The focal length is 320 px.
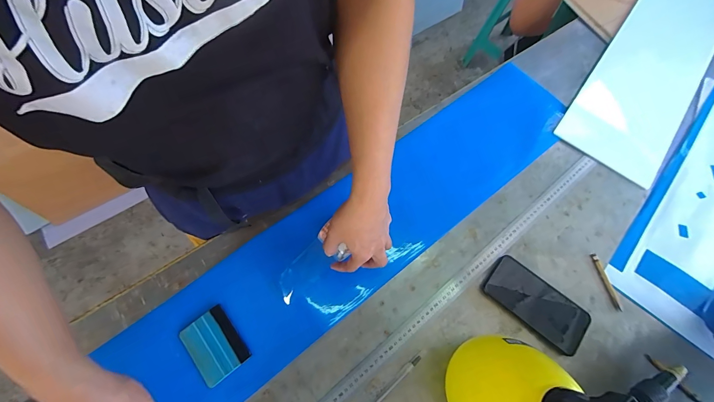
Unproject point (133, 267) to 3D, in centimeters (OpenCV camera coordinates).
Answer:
(-87.0, 26.0, 125.7)

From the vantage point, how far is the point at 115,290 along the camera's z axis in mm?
1229

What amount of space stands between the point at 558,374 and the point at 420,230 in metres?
0.388

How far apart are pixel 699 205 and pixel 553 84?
1.164 ft

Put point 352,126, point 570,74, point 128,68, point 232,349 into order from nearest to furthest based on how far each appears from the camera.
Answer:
point 128,68, point 352,126, point 232,349, point 570,74

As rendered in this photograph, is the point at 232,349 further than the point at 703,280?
No

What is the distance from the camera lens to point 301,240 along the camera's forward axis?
22.08 inches

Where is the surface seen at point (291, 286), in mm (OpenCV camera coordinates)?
(-109, 143, 540)

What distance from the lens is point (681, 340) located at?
52.7 cm

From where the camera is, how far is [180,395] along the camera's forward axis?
18.05 inches

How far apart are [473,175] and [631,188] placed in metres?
0.290

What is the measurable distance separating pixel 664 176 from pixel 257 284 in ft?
2.648

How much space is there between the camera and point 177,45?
0.698 ft

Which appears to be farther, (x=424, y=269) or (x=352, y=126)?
(x=424, y=269)

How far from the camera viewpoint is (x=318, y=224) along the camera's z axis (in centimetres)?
56.3

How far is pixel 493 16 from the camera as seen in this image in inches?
57.15

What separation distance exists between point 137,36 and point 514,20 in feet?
3.875

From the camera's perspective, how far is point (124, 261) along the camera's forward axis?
1272 millimetres

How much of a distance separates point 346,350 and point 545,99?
646 mm

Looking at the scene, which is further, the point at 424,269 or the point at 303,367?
the point at 424,269

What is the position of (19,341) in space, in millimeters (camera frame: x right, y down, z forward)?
(-317, 132, 304)

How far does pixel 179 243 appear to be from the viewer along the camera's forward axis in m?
1.297

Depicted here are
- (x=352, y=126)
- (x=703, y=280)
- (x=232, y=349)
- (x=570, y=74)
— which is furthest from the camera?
(x=570, y=74)
